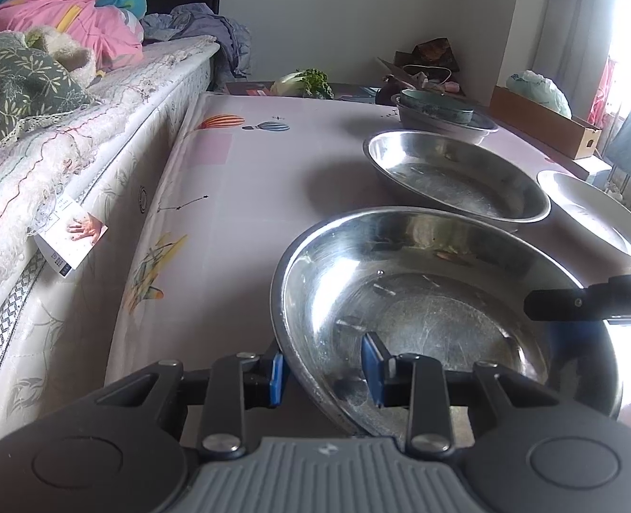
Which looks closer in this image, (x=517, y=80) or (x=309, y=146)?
(x=309, y=146)

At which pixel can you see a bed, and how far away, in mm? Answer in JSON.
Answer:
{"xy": [86, 161], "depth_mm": 261}

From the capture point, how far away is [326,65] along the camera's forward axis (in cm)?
183.2

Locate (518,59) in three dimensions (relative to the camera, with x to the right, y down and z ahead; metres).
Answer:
(1.009, -0.994, 1.359)

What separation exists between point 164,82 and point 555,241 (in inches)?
26.88

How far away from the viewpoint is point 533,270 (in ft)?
0.649

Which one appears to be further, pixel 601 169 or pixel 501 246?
pixel 601 169

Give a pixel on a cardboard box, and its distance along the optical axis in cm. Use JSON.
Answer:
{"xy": [547, 123], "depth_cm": 94.8}

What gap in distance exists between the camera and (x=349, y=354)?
6.75 inches

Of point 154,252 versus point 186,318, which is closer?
point 186,318

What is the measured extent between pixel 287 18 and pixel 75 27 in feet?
4.736

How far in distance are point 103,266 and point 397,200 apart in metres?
0.327

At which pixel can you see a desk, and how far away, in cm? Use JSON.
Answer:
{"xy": [238, 180], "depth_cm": 32.4}

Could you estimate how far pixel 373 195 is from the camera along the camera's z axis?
32.6cm

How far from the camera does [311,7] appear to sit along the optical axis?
1599 mm

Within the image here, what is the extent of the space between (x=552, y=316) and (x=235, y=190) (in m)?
0.266

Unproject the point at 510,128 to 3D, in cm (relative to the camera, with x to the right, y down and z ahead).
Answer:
(69.1, -45.9, 106.9)

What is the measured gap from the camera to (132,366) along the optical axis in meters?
0.170

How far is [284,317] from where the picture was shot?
14.0cm

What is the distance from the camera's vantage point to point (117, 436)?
57mm

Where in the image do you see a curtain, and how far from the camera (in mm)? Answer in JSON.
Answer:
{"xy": [566, 4], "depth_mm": 1059}
